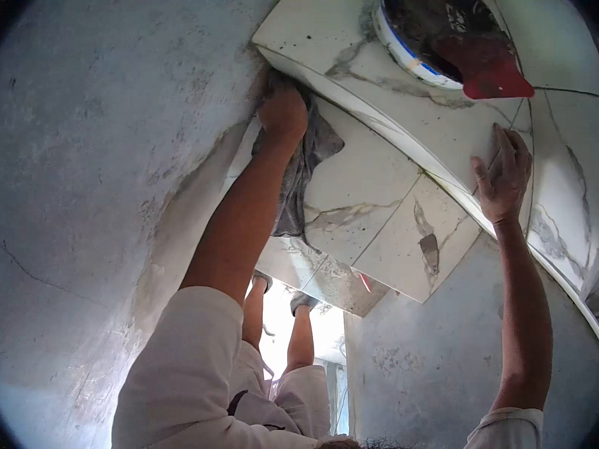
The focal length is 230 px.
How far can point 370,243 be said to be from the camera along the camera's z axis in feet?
1.771

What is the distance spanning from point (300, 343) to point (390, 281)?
0.504 meters

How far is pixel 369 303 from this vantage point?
2.844 ft

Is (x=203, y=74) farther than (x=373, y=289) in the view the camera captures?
No

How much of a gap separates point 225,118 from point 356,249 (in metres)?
0.410

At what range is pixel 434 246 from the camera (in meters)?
0.525

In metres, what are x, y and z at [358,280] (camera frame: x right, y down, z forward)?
(0.220, 0.206, 0.820)

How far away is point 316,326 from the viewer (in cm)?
264.4

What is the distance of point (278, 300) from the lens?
2262 millimetres

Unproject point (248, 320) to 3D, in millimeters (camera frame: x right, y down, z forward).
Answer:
(-192, 359, 794)

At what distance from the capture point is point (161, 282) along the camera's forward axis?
1.227 ft

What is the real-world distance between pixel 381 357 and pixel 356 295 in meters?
0.268

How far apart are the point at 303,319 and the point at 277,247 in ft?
1.325

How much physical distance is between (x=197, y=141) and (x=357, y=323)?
3.120 feet

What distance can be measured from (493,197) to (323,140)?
31.6cm

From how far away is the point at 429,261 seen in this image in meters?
0.544

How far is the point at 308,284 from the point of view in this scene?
2.815 feet

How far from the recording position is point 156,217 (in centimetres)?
25.8

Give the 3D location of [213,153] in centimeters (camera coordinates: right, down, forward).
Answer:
(-14.2, -11.8, 35.0)
